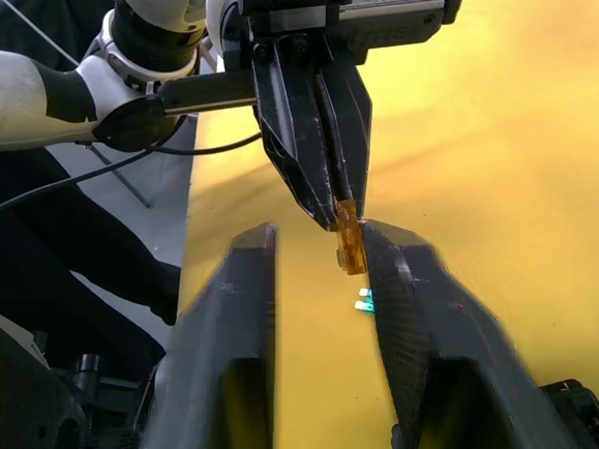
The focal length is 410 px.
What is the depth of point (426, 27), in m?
0.160
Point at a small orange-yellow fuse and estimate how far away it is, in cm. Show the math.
Position in the image: (348, 237)
Opposite edges: (343, 200), (353, 275)
Size in the image = sqrt((353 - 343)**2 + (275 - 200)**2) = 76 px
Real size ~ 2.0 cm
Distance = focal length * real size / size in the image = 410 * 2.0 / 76 = 10.8 cm
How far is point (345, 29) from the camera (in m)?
0.148
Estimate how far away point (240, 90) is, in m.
0.159
